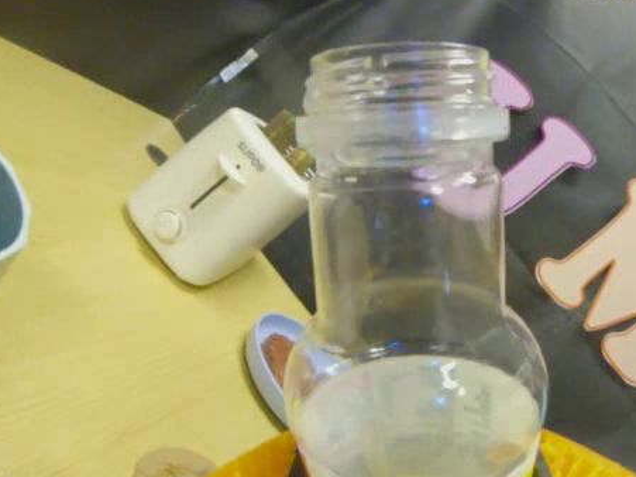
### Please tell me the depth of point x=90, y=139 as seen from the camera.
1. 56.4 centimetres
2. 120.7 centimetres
1. 56.4 centimetres

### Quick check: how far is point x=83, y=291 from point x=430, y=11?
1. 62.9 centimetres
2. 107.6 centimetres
2. 107.6 centimetres

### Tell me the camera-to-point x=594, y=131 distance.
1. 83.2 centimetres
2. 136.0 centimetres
1. 83.2 centimetres

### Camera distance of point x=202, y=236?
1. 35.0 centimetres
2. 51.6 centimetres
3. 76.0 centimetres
2. 51.6 centimetres

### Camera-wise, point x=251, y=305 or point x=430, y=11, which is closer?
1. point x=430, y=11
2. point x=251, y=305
2. point x=251, y=305

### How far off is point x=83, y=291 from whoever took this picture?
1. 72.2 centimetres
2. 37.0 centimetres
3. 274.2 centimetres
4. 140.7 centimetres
2. 37.0 centimetres

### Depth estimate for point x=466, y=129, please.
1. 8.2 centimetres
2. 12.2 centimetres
1. 8.2 centimetres

